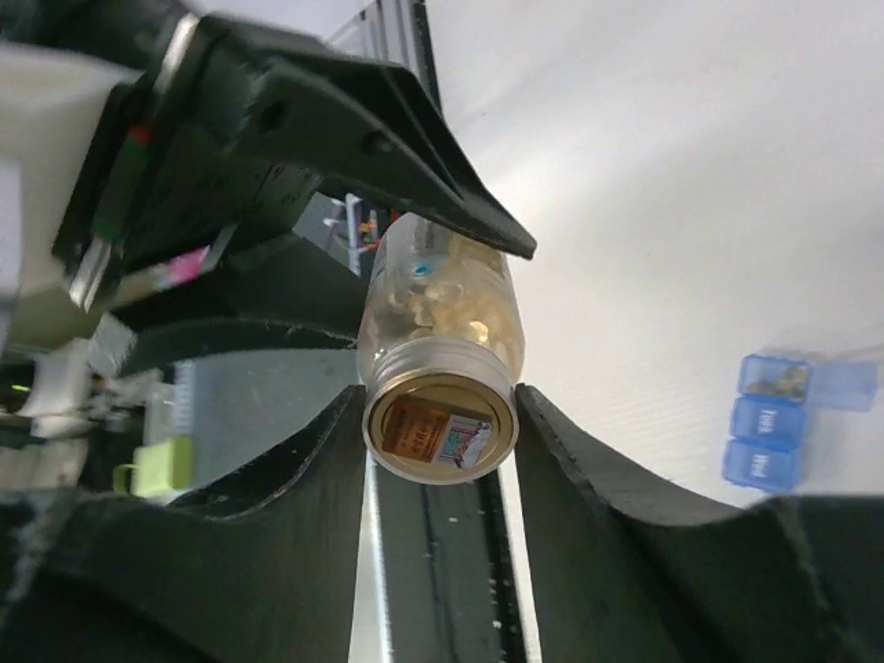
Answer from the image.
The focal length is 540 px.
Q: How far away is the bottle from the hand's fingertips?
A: 2.2 centimeters.
